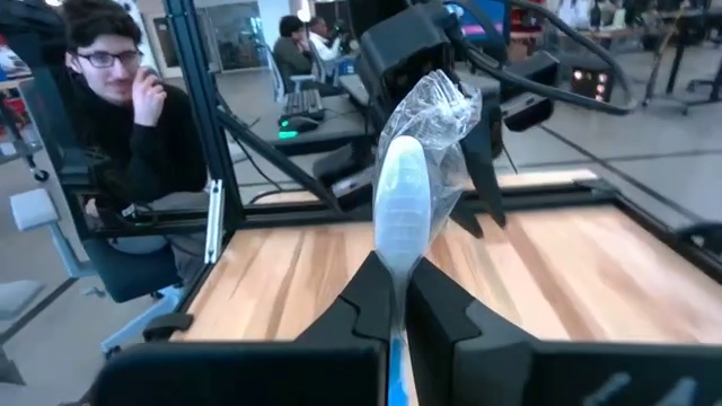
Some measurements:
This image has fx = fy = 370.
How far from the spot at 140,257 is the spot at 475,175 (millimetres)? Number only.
1281
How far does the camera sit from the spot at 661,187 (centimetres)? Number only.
257.6
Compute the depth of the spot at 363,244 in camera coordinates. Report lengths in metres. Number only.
0.641
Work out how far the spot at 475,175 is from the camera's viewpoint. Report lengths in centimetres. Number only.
23.6
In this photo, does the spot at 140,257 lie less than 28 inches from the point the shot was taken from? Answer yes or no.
No.
